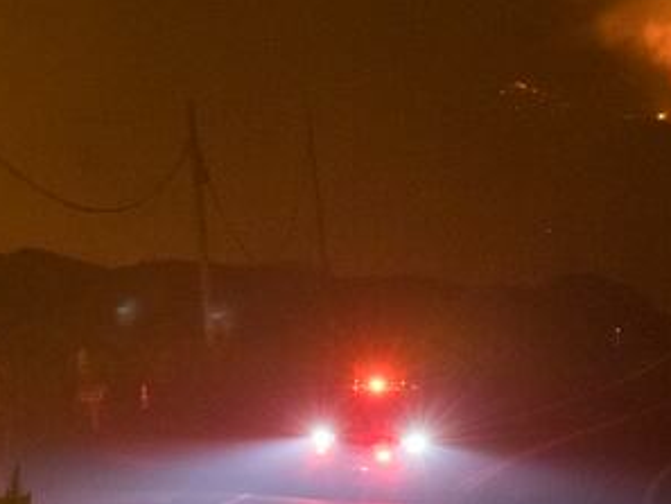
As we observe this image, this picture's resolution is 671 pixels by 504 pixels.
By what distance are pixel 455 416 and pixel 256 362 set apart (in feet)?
24.6

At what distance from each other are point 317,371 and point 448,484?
29.7m

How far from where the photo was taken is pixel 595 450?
5468 centimetres

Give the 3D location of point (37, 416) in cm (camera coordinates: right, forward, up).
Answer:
(-922, 6119, -510)

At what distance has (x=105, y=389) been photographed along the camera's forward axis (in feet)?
191

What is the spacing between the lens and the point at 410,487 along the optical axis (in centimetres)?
4177

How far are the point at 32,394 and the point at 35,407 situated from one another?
5.63ft

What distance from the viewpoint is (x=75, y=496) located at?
40233 millimetres

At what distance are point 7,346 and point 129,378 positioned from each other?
1114 centimetres

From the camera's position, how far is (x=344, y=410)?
5180 centimetres

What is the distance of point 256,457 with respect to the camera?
5149 centimetres

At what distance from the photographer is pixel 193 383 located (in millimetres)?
64028

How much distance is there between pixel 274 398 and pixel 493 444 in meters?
9.69

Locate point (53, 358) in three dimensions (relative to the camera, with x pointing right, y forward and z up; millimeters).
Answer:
(-10155, 71262, -3813)

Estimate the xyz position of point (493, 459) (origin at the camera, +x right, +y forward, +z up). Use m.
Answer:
(4.10, 51.82, -5.39)

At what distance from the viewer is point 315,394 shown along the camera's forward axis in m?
65.2

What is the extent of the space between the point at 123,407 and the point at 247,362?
1090cm

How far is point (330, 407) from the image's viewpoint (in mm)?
53434
